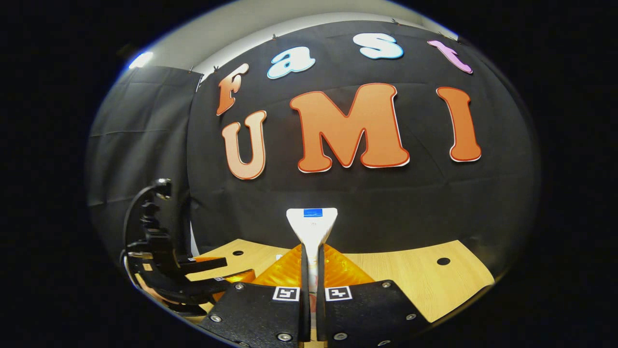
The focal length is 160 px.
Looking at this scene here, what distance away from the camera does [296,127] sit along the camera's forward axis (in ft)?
1.647

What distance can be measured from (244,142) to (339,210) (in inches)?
19.72

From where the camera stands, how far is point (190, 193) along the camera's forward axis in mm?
643

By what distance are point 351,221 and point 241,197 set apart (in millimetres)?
499

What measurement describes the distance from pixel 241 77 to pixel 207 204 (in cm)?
78.3

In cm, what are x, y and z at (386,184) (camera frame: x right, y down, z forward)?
(23.0, 2.3, 43.2)

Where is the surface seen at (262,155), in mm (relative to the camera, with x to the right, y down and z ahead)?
(-192, -99, 575)

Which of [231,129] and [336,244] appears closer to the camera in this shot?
[336,244]

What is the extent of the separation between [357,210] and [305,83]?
53.9 centimetres

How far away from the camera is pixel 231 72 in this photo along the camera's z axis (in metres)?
0.610

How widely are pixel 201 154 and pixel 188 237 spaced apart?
0.532 m

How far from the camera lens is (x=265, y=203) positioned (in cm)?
61.0

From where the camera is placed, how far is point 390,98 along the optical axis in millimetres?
367

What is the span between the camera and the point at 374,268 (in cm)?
39.4

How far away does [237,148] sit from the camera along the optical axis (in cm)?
62.8

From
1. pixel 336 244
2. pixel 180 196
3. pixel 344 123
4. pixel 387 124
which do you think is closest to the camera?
pixel 387 124

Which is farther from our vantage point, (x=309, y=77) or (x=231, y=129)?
(x=231, y=129)

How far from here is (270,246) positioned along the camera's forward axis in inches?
25.16

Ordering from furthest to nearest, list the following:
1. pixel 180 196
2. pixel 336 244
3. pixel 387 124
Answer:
pixel 180 196, pixel 336 244, pixel 387 124

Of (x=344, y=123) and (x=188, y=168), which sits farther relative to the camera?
(x=188, y=168)

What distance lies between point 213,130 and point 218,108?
15.0cm

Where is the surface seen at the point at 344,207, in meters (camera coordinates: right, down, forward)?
(0.108, 0.111, 0.495)

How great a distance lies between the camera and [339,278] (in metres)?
0.081
